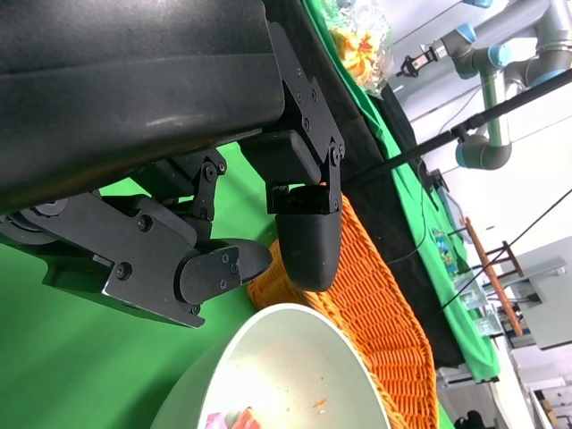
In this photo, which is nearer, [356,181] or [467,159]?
[356,181]

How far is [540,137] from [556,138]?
0.067m

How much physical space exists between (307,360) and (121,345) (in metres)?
0.148

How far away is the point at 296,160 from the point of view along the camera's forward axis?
0.133 meters

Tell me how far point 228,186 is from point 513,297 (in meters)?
1.468

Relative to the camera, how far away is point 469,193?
180.1 centimetres

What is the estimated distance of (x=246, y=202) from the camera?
403 millimetres

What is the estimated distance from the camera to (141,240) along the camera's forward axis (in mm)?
102

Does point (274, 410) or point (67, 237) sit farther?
point (274, 410)

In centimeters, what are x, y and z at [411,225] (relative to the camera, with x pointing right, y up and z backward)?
(28.9, -2.5, -85.1)

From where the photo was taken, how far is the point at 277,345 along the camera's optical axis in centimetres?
28.6

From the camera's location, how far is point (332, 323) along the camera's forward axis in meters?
0.274

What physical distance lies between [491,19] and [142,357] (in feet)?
5.245

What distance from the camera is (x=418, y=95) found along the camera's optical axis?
1.473 meters

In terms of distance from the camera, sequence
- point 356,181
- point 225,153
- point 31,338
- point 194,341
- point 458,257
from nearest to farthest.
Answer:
point 31,338
point 194,341
point 225,153
point 356,181
point 458,257

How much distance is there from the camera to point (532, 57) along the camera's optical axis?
4.361ft

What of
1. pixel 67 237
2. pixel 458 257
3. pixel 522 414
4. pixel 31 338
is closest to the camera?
pixel 67 237

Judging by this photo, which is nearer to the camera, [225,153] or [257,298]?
[257,298]

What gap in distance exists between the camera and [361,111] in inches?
31.30

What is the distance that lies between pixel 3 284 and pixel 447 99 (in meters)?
1.765

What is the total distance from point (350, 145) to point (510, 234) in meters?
1.461

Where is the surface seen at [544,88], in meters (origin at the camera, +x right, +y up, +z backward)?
(0.492, 0.248, -0.673)

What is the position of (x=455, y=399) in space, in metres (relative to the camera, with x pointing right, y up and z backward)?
(1.033, -1.172, -2.196)
